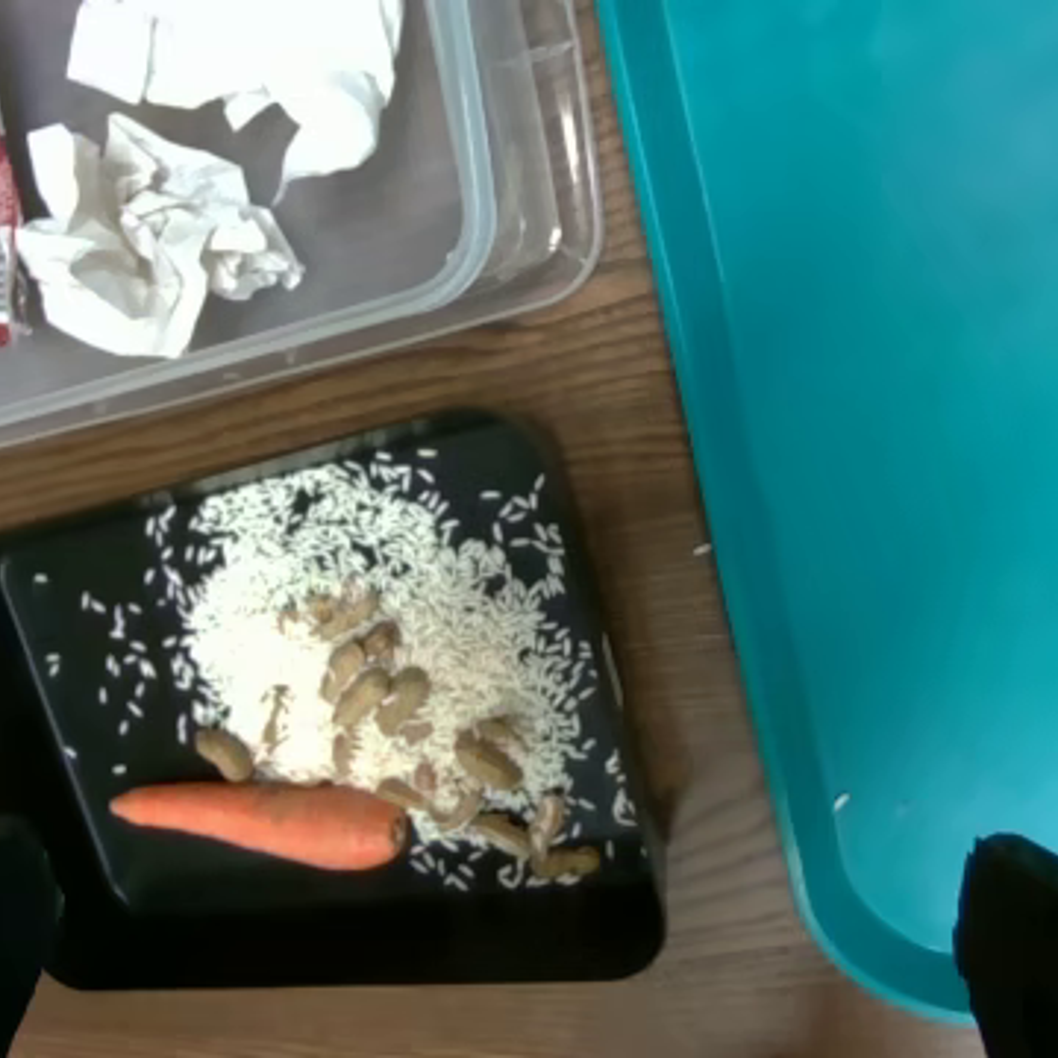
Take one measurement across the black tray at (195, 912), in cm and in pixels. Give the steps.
Physical size ~ 19.5 cm
Edges: (216, 476), (343, 984)
Apparent size = sqrt((343 - 216)**2 + (984 - 476)**2) = 524 px
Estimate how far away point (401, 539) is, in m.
0.329
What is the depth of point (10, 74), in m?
0.329
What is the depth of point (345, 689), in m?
0.333
